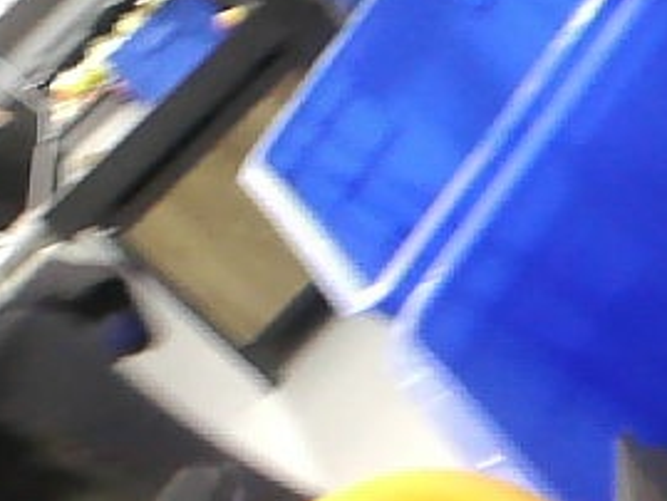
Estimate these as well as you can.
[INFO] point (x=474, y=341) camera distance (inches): 21.6
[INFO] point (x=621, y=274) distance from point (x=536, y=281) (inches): 1.6
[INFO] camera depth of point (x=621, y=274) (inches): 22.0
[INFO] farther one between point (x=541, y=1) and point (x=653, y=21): point (x=541, y=1)
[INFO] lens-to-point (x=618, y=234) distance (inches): 21.8
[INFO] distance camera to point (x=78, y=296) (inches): 8.4
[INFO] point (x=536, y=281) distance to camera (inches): 21.6
